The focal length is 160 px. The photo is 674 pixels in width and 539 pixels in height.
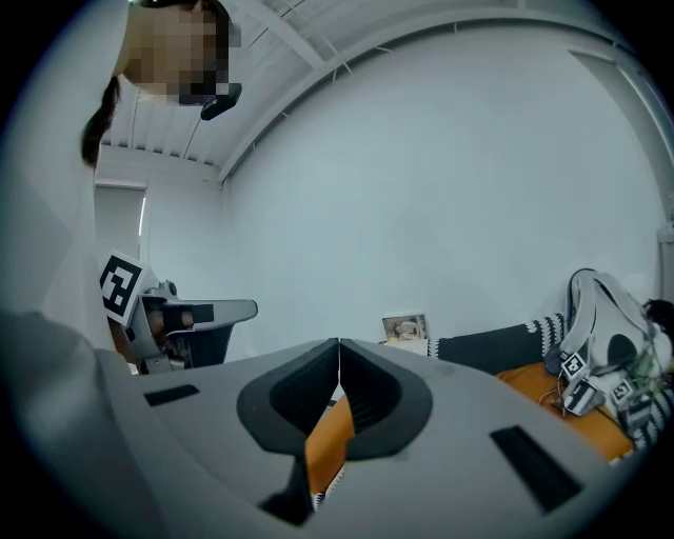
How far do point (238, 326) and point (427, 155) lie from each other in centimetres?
232.1

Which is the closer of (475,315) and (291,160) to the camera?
(475,315)

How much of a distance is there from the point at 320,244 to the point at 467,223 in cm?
83.0

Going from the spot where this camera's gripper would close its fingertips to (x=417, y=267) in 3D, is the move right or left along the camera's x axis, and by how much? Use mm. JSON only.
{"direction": "right", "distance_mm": 398}

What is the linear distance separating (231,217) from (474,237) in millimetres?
2400

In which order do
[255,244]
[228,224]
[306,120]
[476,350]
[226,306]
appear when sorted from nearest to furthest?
[226,306], [476,350], [306,120], [255,244], [228,224]

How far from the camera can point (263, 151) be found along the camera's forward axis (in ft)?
4.724

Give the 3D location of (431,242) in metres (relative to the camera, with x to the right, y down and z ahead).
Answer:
(0.445, -0.111, 0.684)

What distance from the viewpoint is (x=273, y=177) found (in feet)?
4.344

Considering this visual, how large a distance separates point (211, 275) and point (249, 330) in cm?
79.1

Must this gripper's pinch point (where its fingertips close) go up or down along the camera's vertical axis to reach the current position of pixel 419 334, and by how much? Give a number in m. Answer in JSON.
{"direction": "down", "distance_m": 0.289}

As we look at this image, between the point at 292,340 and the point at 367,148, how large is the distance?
152.0 cm

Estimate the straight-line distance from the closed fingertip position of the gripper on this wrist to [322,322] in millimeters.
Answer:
1014

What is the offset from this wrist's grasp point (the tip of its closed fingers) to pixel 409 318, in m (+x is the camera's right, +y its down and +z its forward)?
(0.366, 0.209, 0.627)

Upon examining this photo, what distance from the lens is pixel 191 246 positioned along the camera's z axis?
145.9 centimetres

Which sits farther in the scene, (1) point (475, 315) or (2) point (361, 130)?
(2) point (361, 130)

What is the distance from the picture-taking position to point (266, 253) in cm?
137.3

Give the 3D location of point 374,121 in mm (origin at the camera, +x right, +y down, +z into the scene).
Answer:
(236, -917, 787)

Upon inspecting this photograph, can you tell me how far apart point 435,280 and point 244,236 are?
179.3 centimetres

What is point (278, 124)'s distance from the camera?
1.313 m

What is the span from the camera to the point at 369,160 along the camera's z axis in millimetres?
831

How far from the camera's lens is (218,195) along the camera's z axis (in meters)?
1.825

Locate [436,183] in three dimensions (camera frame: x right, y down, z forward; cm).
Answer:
(48.2, -40.1, 64.8)

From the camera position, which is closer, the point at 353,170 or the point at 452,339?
the point at 452,339

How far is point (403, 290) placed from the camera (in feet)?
2.507

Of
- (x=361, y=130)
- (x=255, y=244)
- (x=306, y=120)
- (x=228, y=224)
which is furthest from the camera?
(x=228, y=224)

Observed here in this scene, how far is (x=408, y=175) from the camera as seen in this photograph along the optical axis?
71.9cm
